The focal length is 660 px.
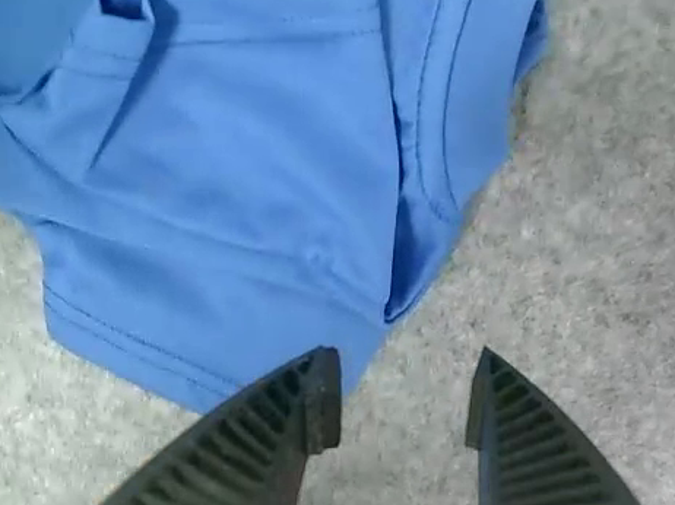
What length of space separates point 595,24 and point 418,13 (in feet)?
0.230

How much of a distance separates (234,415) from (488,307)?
0.146 meters

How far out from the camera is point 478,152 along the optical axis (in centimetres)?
19.2

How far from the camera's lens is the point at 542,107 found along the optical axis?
218mm

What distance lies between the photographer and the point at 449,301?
0.777 feet

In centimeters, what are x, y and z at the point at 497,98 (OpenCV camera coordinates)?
(4.5, -4.3, 18.4)

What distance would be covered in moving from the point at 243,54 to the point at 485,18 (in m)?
0.071

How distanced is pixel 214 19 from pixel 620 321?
0.567 ft

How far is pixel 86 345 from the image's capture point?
0.237 m

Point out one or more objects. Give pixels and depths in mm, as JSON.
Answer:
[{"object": "blue shirt", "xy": [241, 129], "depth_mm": 204}]

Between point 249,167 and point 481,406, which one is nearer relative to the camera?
point 481,406

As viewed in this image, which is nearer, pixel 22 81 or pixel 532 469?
pixel 532 469

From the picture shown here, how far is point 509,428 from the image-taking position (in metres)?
0.106

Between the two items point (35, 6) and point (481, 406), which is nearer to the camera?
point (481, 406)

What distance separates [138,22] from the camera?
19.2 centimetres

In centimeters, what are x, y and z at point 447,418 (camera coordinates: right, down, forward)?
(4.2, 6.3, 24.8)

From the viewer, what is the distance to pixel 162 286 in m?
0.235

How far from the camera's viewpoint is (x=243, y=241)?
0.716 ft
